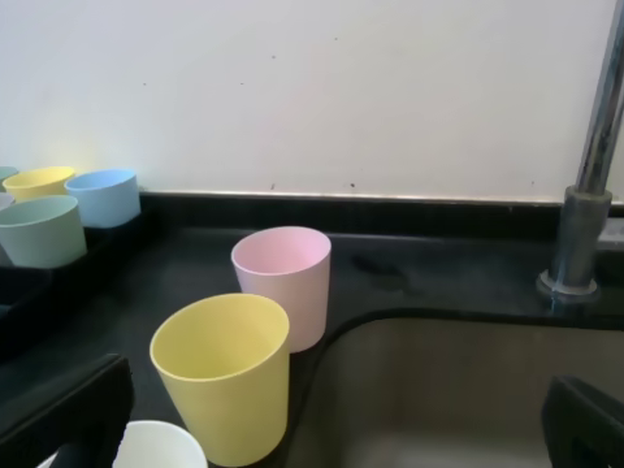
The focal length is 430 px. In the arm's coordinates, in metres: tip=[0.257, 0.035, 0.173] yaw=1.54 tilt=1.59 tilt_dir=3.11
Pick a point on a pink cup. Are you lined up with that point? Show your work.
Pink cup: pixel (282, 254)
Going straight down, the gripper lands: below the picture
Offset right in the picture ~ -0.059 m
Offset up in the picture ~ 0.243 m
Picture right, in the arm's axes = (cos(yaw), sin(yaw)) = (cos(1.54), sin(1.54)) = (0.031, 1.000)
Picture up, in the arm's axes = (-sin(yaw), cos(yaw)) = (-1.000, 0.031)
Move = offset right * picture right + offset up * picture up = -0.059 * (0.031, 1.000) + 0.243 * (-1.000, 0.031) = (-0.245, -0.051) m
New position = tip + move = (0.257, 0.035) + (-0.245, -0.051) = (0.012, -0.016) m
Length of the move = sqrt((-0.245)**2 + (-0.051)**2) = 0.250 m
Lined up (within 0.02 m)? 0.250 >= 0.02, so no
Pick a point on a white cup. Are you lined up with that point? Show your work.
White cup: pixel (159, 446)
Going straight down, the gripper lands: below the picture
Offset right in the picture ~ -0.085 m
Offset up in the picture ~ 0.048 m
Picture right, in the arm's axes = (cos(yaw), sin(yaw)) = (cos(1.54), sin(1.54)) = (0.031, 1.000)
Picture up, in the arm's axes = (-sin(yaw), cos(yaw)) = (-1.000, 0.031)
Move = offset right * picture right + offset up * picture up = -0.085 * (0.031, 1.000) + 0.048 * (-1.000, 0.031) = (-0.051, -0.084) m
New position = tip + move = (0.257, 0.035) + (-0.051, -0.084) = (0.206, -0.049) m
Length of the move = sqrt((-0.051)**2 + (-0.084)**2) = 0.098 m
Lined up (within 0.02 m)? 0.098 >= 0.02, so no
